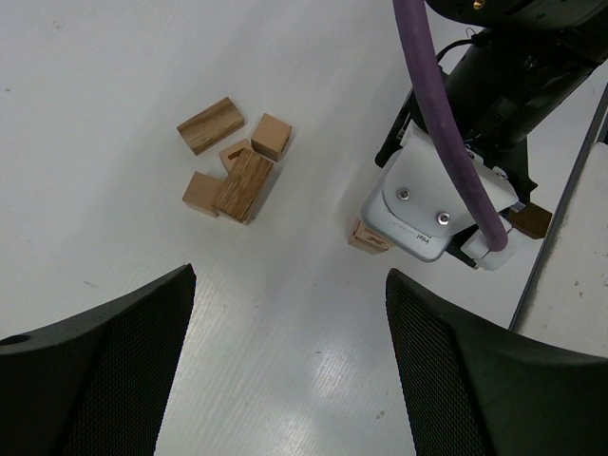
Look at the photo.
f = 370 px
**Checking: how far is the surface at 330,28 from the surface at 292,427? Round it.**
41 centimetres.

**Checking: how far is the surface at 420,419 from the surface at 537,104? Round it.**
17 centimetres.

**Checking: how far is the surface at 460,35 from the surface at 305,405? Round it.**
43 centimetres.

